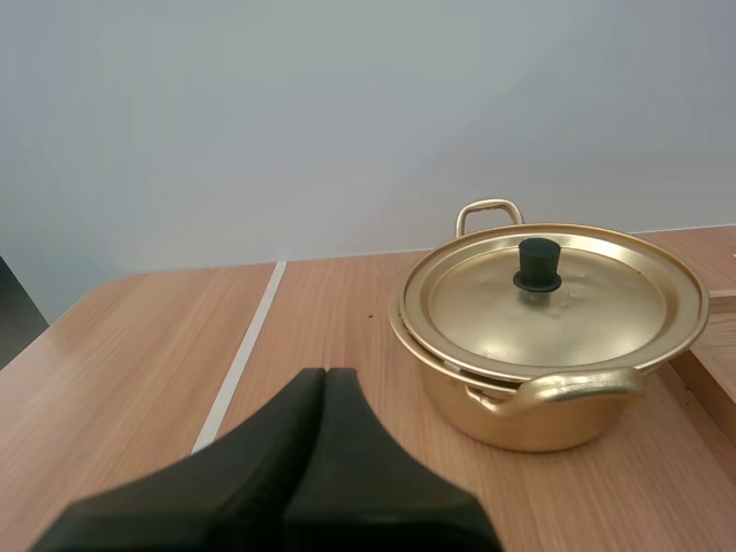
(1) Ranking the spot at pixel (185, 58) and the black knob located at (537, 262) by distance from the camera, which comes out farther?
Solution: I'd go with the spot at pixel (185, 58).
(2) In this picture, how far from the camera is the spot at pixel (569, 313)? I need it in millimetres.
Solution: I'd say 244 millimetres.
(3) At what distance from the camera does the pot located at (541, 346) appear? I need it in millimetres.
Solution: About 225 millimetres.
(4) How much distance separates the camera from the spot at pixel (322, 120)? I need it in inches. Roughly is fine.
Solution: Its depth is about 16 inches.
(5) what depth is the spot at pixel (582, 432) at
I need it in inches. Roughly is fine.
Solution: Maybe 9 inches.
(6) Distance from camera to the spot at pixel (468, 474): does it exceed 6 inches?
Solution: Yes.
